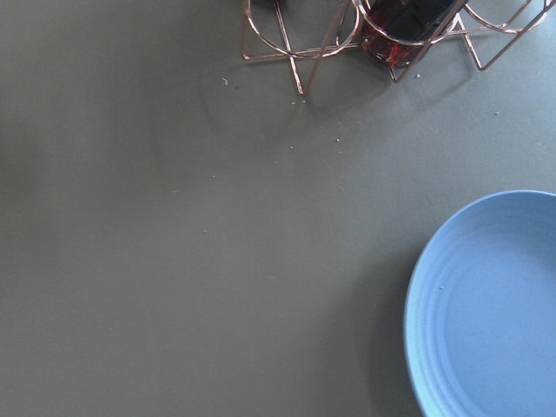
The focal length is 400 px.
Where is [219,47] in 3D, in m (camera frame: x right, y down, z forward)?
(-0.051, -0.142, 0.350)

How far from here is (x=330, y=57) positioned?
14.33 inches

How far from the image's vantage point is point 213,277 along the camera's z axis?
0.299 m

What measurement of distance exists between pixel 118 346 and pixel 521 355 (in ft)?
1.000

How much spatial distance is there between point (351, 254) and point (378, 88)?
15.4cm

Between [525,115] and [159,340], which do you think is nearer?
[159,340]

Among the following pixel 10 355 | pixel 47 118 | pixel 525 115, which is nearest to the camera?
pixel 10 355

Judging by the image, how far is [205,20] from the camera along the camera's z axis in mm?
355

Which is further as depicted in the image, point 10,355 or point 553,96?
point 553,96

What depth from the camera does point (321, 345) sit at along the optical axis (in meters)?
0.298

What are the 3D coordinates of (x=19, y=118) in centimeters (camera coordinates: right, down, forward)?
(-19.8, -7.1, 30.8)

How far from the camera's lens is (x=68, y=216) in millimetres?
295

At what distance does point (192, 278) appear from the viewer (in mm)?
296

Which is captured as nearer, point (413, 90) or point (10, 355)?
point (10, 355)

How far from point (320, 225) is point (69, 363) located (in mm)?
202

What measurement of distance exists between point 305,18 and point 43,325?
1.078ft

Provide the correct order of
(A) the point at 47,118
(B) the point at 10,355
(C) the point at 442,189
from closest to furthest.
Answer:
(B) the point at 10,355, (A) the point at 47,118, (C) the point at 442,189

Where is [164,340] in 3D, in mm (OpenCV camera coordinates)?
(-80, 91, 283)

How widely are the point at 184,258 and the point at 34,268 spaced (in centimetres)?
10.3

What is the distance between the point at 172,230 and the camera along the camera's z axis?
0.995 ft

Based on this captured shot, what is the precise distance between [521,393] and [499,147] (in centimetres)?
20.7

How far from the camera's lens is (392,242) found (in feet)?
1.074

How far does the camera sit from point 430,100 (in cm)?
36.7
